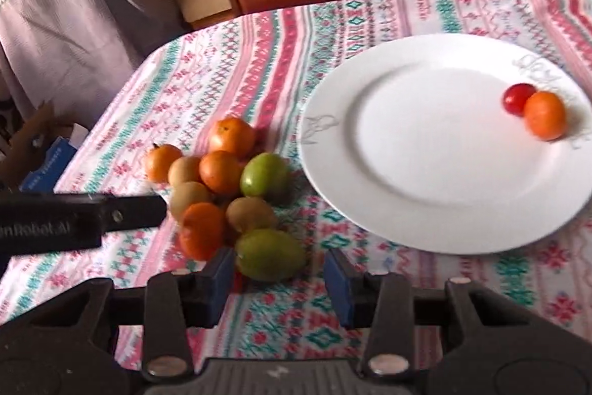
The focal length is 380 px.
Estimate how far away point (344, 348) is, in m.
0.157
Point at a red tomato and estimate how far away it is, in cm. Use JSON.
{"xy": [516, 94], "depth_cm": 20.6}
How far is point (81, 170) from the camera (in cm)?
33.0
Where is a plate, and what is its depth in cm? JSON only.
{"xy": [410, 145], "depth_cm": 22.7}
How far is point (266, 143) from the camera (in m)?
0.277
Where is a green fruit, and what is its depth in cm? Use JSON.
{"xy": [269, 254], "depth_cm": 18.3}
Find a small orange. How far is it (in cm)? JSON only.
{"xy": [545, 113], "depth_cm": 18.1}
